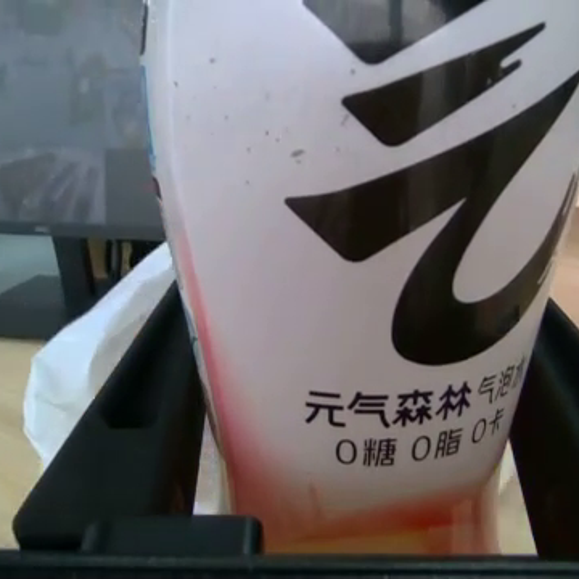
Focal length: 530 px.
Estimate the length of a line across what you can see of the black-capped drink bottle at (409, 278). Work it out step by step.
Physical size ≈ 5.6 cm
Endpoints: (177, 278), (552, 278)
Size in the image = 552 − 177 = 375 px
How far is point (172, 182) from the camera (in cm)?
6.9
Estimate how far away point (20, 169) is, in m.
0.617
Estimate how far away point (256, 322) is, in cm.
7.3
